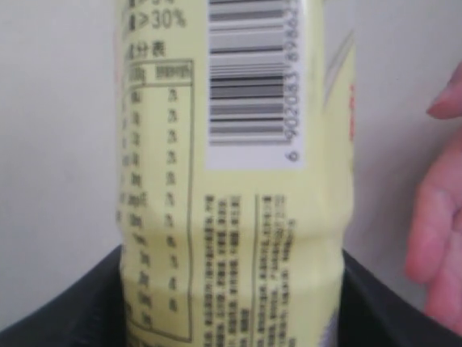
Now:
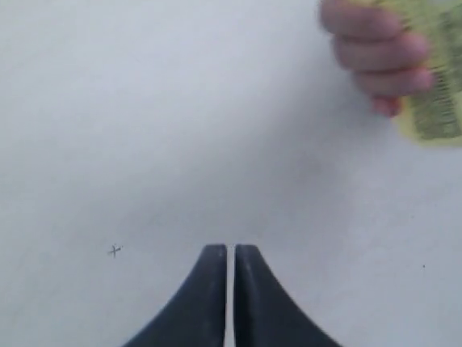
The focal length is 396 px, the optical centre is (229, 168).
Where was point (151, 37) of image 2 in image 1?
out of view
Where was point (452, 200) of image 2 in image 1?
out of view
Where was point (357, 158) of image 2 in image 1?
out of view
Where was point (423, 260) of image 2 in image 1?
out of view
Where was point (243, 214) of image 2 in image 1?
out of view
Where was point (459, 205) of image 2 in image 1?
out of view
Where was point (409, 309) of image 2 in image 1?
out of view
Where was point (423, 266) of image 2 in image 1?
out of view
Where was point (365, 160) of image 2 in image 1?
out of view
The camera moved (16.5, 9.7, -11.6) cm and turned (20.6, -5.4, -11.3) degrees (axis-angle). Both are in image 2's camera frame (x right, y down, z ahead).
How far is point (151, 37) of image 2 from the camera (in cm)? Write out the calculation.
Match in image 1: out of view, so can't triangulate
Estimated depth ≈ 34.9 cm
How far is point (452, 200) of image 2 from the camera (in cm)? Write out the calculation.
Match in image 1: out of view, so can't triangulate
Estimated depth ≈ 32.2 cm
